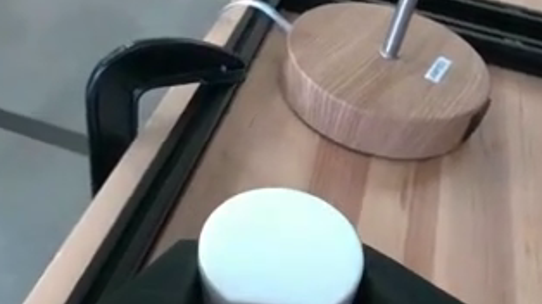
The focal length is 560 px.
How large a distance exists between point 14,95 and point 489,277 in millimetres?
1600

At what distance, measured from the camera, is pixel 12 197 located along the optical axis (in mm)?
1337

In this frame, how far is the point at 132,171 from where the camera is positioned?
0.30m

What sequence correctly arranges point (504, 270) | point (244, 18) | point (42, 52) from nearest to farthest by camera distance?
point (504, 270) → point (244, 18) → point (42, 52)

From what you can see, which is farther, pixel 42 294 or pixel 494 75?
pixel 494 75

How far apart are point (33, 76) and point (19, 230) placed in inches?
24.16

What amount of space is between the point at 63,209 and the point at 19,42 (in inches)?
30.54

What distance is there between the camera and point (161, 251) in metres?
0.28

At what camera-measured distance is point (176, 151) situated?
319mm

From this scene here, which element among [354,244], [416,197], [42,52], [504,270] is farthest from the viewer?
[42,52]

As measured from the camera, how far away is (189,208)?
30.5cm

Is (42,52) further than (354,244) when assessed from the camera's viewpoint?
Yes

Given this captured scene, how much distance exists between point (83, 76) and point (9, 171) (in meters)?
0.45

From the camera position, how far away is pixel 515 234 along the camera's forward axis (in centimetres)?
33.0

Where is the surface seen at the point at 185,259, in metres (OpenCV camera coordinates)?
(-0.015, 0.018, 0.094)

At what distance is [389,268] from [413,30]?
350 mm

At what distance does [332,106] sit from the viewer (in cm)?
35.1

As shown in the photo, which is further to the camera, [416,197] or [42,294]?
[416,197]

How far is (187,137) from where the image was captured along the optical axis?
328 mm

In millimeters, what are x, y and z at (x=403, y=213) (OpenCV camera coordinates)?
(76, 36, 328)

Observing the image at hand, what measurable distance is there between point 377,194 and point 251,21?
0.17m

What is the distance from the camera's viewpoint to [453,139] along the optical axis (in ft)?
1.20

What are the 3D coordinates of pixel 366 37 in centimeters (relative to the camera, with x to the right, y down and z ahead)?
(6.6, -7.9, 40.0)
